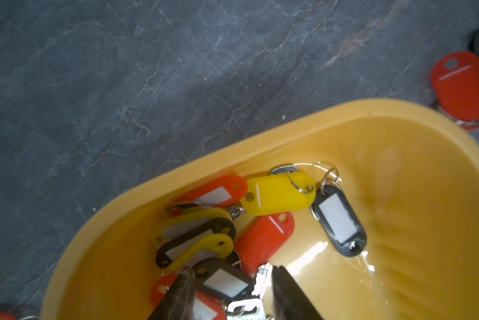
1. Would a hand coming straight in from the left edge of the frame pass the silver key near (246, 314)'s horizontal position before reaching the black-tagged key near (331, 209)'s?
yes
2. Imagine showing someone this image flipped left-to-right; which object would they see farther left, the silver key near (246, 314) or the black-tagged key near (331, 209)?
the black-tagged key
